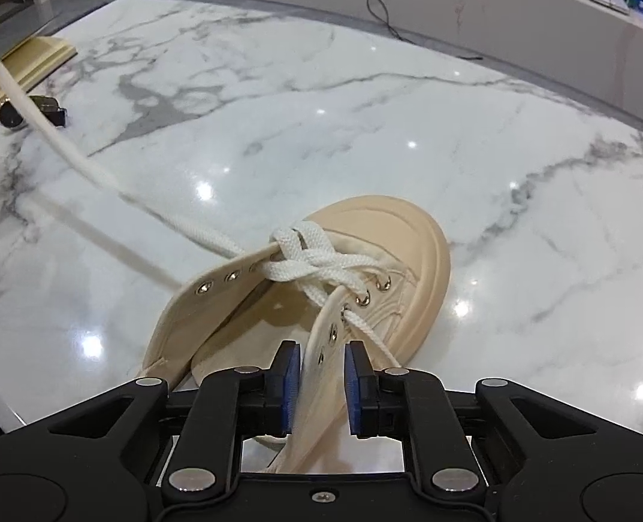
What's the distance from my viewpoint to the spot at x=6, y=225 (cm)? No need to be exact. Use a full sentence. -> Seen from the camera, the spot at x=6, y=225 lies at a depth of 34 cm.
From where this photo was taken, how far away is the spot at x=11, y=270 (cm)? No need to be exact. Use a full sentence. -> The distance between the lens and the spot at x=11, y=270 is 31 cm.
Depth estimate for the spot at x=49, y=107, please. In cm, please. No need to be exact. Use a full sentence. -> The spot at x=49, y=107 lies at roughly 42 cm from the camera.
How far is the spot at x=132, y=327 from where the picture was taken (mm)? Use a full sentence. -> Measured from the camera, the spot at x=132, y=327 is 280 mm away.
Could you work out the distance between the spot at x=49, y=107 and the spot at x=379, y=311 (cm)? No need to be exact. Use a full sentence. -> Measured point to point, the spot at x=49, y=107 and the spot at x=379, y=311 are 44 cm apart.
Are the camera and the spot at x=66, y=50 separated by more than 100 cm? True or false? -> False
